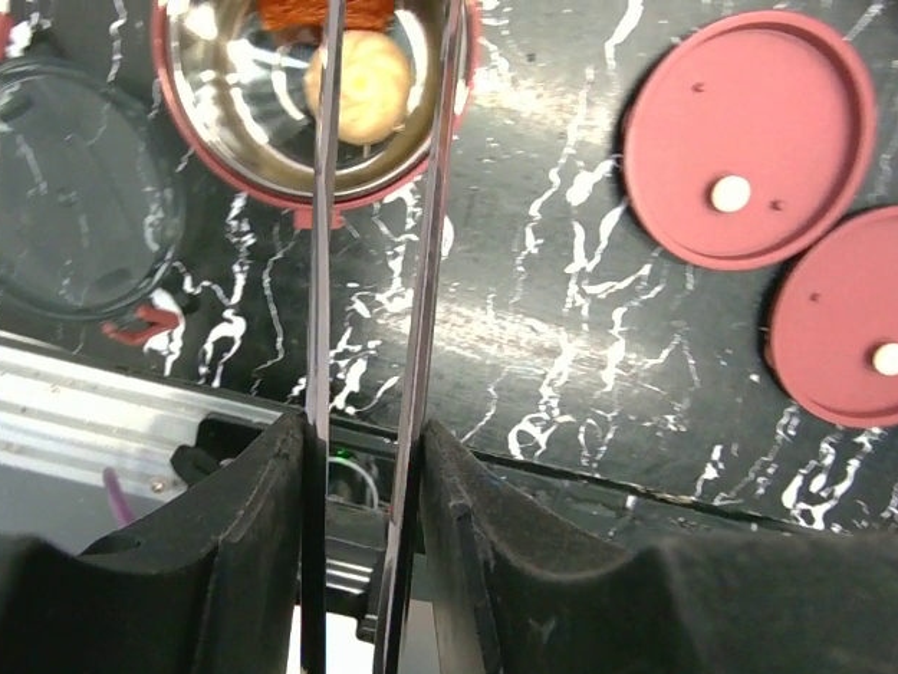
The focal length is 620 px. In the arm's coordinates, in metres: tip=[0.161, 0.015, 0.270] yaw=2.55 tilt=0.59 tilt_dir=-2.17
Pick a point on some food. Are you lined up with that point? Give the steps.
Food: pixel (375, 72)
Where the gripper would land: (366, 262)
Offset right in the picture ~ 0.005 m
Offset up in the picture ~ 0.107 m
Picture right, in the arm's axes = (cos(yaw), sin(yaw)) = (cos(2.55), sin(2.55)) = (-0.830, 0.558)
Picture up, in the arm's axes = (-sin(yaw), cos(yaw)) = (-0.558, -0.830)
Move = offset right * picture right + offset up * picture up = 0.005 * (-0.830, 0.558) + 0.107 * (-0.558, -0.830) = (-0.064, -0.086) m
Goal = tip + move = (0.161, 0.015) + (-0.064, -0.086) = (0.097, -0.071) m
Distance to move = sqrt((-0.064)**2 + (-0.086)**2) = 0.107 m
Lined up (within 0.02 m)? 0.107 >= 0.02, so no
